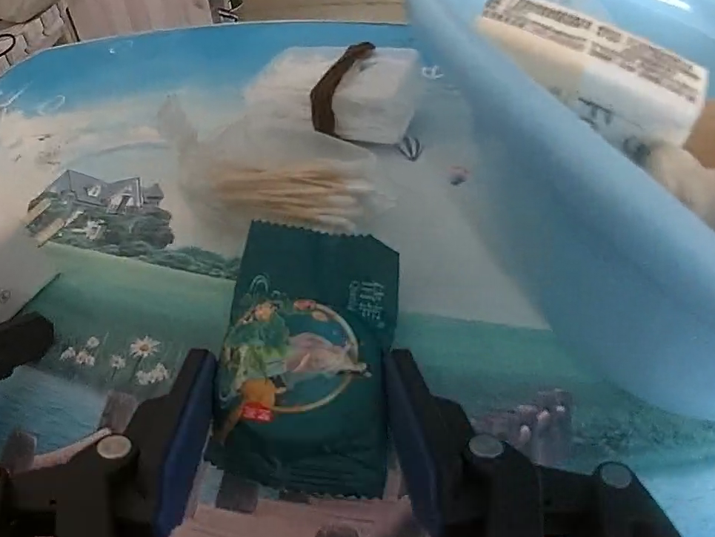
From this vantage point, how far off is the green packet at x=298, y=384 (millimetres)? about 102 millimetres
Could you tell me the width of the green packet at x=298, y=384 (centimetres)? about 4.0 centimetres
